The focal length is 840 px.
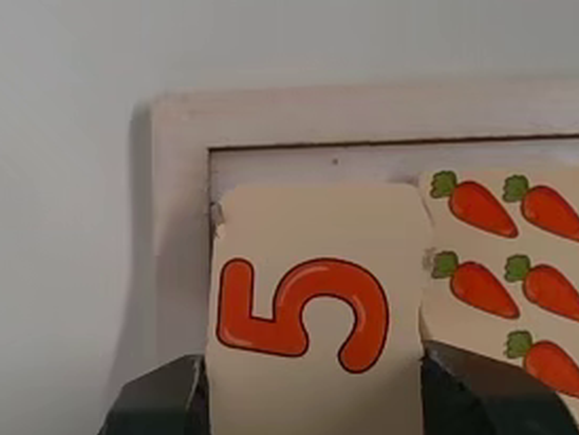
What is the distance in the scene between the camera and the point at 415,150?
0.12 m

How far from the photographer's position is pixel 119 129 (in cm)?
12.0

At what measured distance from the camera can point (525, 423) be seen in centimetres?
7.7

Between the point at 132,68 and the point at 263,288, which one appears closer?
the point at 263,288

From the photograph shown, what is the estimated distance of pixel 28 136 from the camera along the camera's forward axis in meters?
0.12

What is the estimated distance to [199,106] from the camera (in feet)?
0.39

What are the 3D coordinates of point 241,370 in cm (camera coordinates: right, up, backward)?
(-0.6, -1.8, -9.6)

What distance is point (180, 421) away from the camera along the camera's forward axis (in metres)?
0.08

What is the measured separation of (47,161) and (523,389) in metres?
0.07

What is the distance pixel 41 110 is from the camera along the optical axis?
0.395 feet

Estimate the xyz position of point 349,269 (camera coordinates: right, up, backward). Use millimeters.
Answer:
(7, -6, -99)

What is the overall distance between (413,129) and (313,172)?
1.5cm

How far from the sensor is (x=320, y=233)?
0.10 m

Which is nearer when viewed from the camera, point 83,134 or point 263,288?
point 263,288

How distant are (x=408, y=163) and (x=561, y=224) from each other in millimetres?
22

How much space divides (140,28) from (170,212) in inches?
1.09

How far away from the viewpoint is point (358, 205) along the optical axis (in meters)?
0.10

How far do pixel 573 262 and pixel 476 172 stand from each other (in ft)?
0.06

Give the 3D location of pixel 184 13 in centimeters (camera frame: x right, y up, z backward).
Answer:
(-1.5, 3.0, -12.3)

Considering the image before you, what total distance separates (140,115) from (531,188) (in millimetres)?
56
